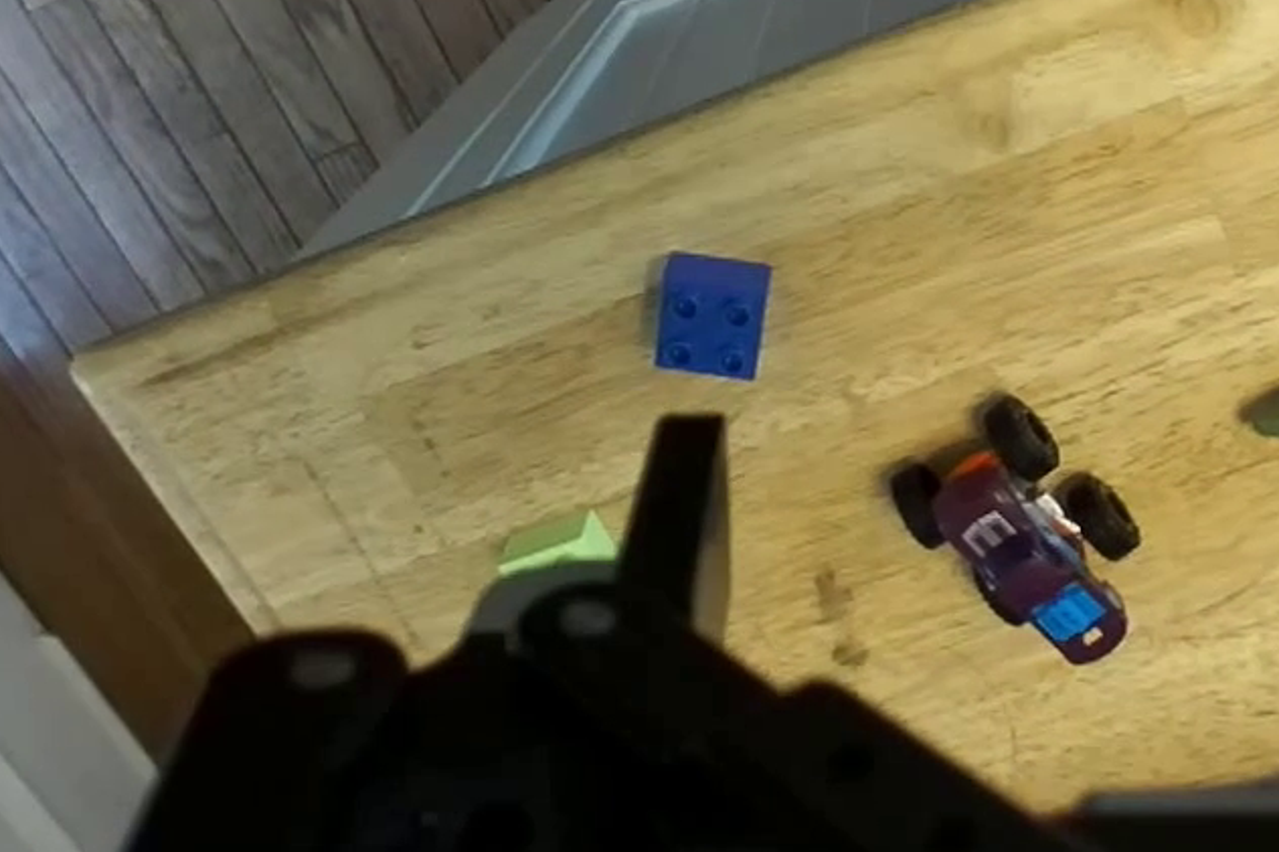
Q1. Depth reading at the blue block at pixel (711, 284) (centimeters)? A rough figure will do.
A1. ~44 cm

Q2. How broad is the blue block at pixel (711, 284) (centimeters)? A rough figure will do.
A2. ~3 cm

